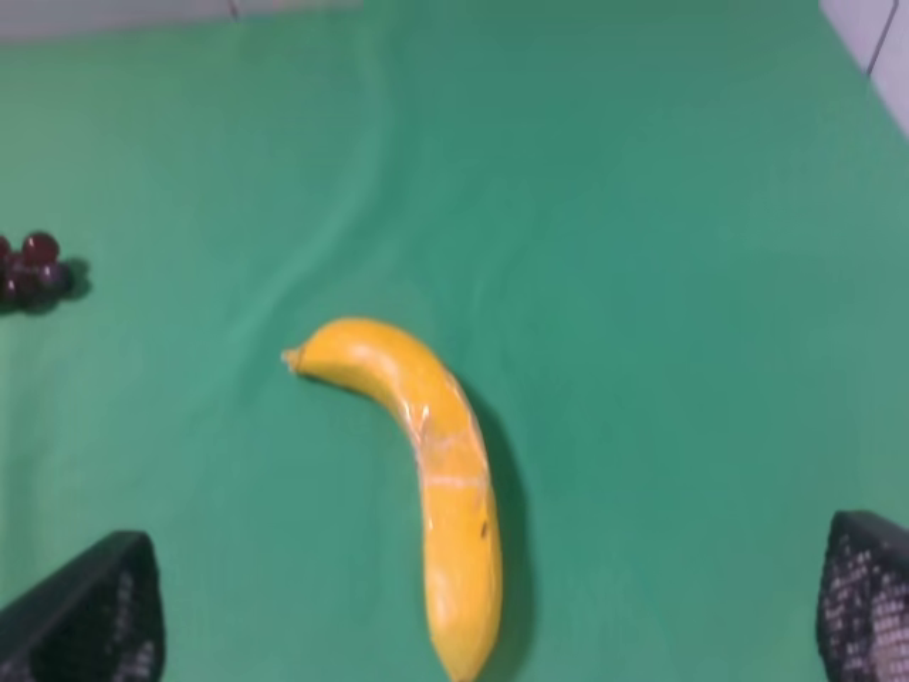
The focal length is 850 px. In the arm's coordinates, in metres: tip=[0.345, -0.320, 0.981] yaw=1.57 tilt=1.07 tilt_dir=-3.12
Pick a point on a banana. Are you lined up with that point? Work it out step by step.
Banana: at (428, 471)
Where the gripper would land if lowered straight down: below the image
Offset right in the image ≈ -0.021 m
Offset up in the image ≈ 0.139 m
Image right, in the arm's axes = (cos(yaw), sin(yaw)) = (cos(1.57), sin(1.57)) = (0.001, 1.000)
Image up, in the arm's axes = (-sin(yaw), cos(yaw)) = (-1.000, 0.001)
Move = offset right × image right + offset up × image up = -0.021 × (0.001, 1.000) + 0.139 × (-1.000, 0.001) = (-0.139, -0.021) m
Goal = tip + move = (0.345, -0.320) + (-0.139, -0.021) = (0.206, -0.341) m
Distance to move = √((-0.139)² + (-0.021)²) = 0.141 m
Lined up (within 0.02 m)? 0.141 ≥ 0.02, so no
